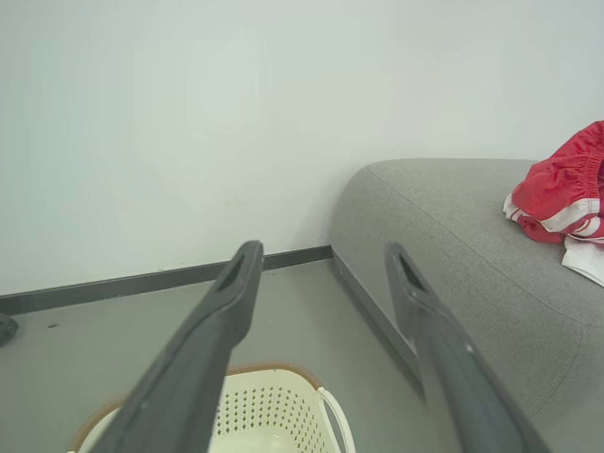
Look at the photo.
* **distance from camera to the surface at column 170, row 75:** 49.8 centimetres
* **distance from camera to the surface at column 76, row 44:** 43.2 centimetres
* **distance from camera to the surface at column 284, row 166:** 67.3 centimetres
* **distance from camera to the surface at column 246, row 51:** 52.2 centimetres
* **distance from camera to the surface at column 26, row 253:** 55.6 centimetres
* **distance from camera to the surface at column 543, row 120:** 94.6 centimetres
